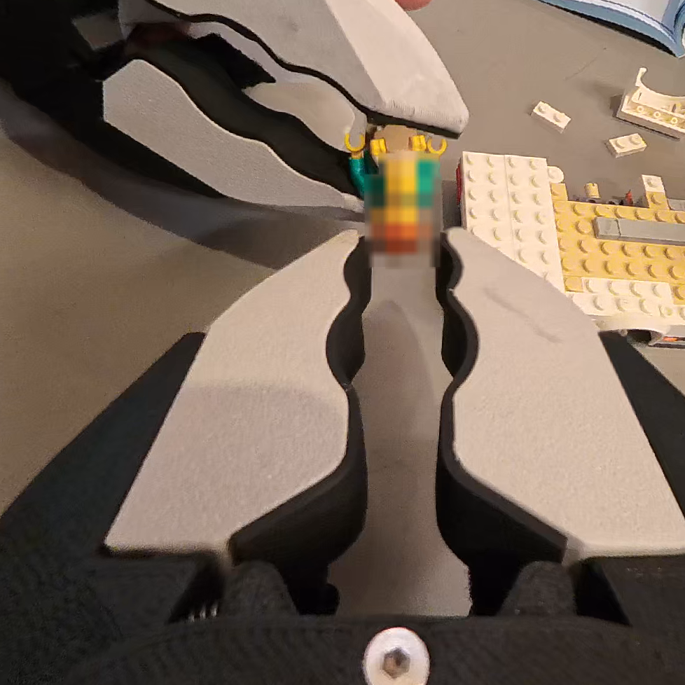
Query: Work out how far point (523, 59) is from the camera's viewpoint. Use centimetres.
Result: 25.0
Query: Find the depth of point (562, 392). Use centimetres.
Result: 8.1
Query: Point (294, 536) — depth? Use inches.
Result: 2.9
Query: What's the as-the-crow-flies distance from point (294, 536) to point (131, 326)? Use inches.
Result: 5.5
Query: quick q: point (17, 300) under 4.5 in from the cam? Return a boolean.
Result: False
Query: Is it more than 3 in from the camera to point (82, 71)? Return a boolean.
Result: True
